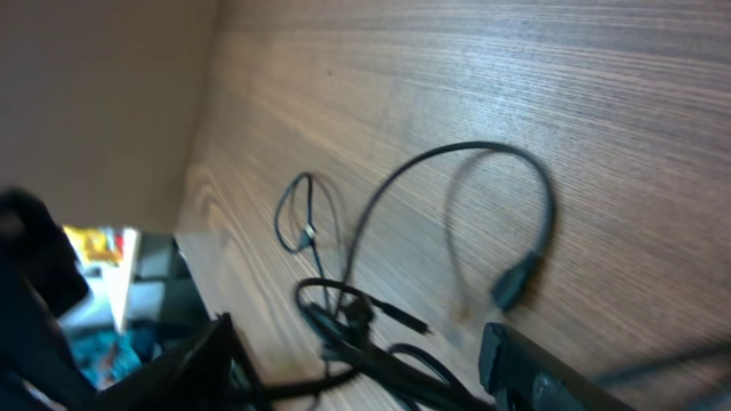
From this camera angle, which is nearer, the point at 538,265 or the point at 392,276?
the point at 538,265

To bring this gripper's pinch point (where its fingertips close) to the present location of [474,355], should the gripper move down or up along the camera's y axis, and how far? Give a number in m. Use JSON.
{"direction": "down", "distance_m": 0.080}

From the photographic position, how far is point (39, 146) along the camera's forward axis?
717 mm

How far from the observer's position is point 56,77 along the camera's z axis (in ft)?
2.246

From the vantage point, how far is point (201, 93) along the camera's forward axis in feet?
2.735

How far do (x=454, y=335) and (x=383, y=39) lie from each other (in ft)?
0.960

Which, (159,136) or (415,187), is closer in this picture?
(415,187)

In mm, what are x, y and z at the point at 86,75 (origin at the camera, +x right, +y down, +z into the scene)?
(-532, -248, 707)

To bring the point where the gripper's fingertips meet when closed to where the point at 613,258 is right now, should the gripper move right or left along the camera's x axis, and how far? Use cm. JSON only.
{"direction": "right", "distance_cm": 14.8}

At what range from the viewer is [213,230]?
2.385ft

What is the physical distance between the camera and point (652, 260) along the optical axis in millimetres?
201

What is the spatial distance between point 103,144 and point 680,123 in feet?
3.031

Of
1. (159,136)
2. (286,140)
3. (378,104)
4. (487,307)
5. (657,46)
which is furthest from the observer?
(159,136)

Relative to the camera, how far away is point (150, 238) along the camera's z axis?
7.291 ft

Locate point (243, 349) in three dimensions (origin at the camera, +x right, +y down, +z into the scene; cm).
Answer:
(-18.8, 23.1, 58.8)

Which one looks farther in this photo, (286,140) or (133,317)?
(133,317)

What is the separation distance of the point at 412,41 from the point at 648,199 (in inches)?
9.35

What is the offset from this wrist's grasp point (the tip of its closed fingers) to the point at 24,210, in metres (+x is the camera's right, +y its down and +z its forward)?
(-0.144, -0.032, 0.062)

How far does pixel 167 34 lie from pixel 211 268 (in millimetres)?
485

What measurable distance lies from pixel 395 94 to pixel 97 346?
8.854 feet

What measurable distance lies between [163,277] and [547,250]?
2.601 metres

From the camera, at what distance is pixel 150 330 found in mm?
2400

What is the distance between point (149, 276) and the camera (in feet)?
7.595

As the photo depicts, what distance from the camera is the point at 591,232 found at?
22.5cm

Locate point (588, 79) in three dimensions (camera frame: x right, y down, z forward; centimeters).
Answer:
(14.3, -7.9, 23.2)

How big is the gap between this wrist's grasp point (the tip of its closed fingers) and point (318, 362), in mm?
374

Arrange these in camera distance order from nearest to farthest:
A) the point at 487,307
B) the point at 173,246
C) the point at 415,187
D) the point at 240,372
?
the point at 487,307, the point at 415,187, the point at 240,372, the point at 173,246
